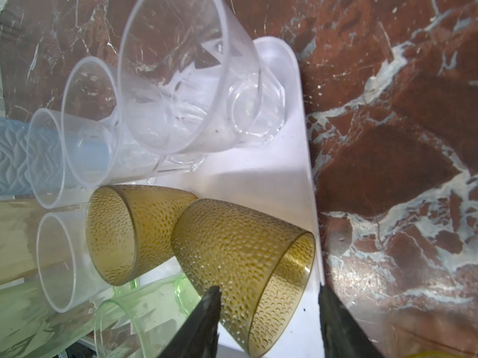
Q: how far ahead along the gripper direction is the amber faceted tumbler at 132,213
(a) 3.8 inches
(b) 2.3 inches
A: b
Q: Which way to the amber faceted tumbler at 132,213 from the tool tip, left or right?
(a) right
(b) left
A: b
